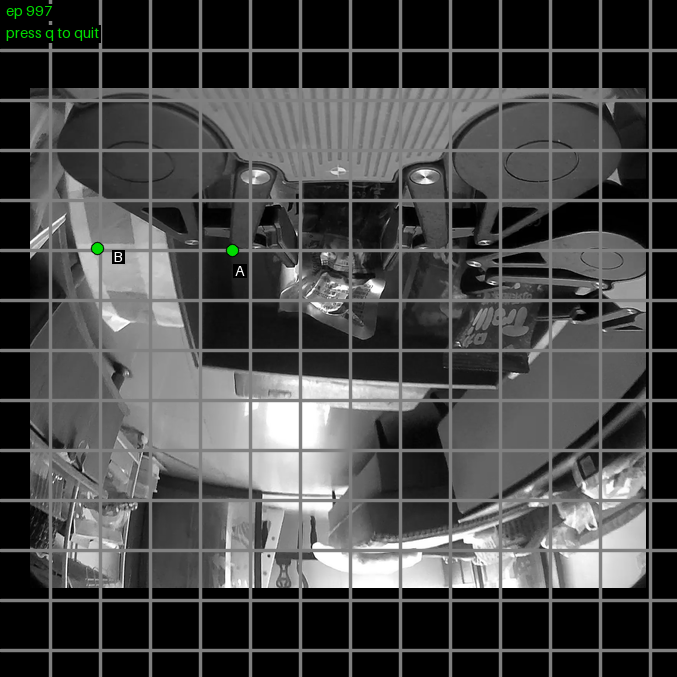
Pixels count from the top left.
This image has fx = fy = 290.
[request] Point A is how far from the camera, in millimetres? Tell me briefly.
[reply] 215 millimetres from the camera.
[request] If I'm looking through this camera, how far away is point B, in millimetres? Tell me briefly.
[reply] Looks like 190 millimetres.
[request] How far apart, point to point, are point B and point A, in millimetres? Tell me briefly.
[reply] About 142 millimetres.
